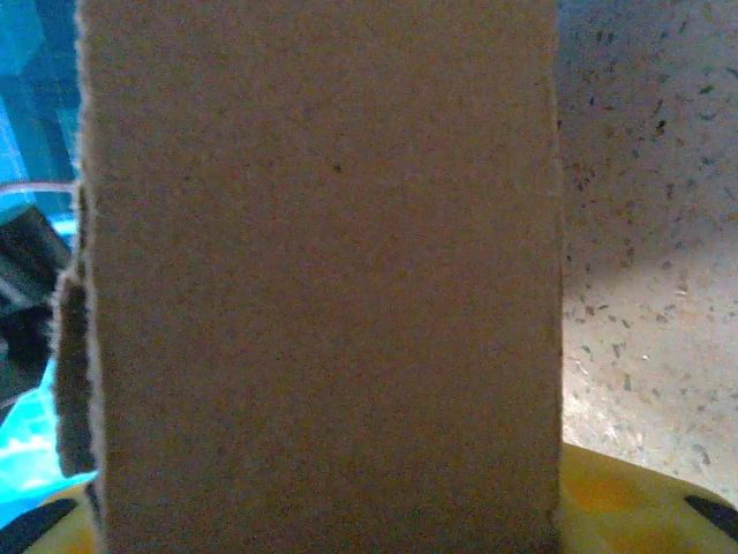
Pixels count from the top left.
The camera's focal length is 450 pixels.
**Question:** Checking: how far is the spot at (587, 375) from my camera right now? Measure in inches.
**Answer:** approx. 5 in

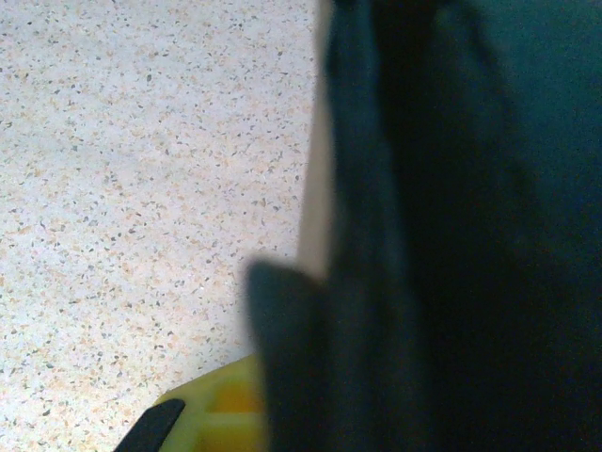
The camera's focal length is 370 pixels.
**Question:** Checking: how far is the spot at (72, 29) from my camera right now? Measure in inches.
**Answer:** approx. 10 in

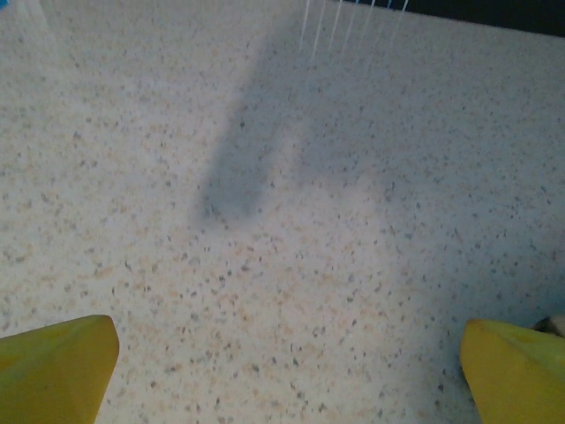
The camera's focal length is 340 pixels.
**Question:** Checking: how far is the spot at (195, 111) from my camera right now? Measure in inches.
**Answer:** approx. 9 in

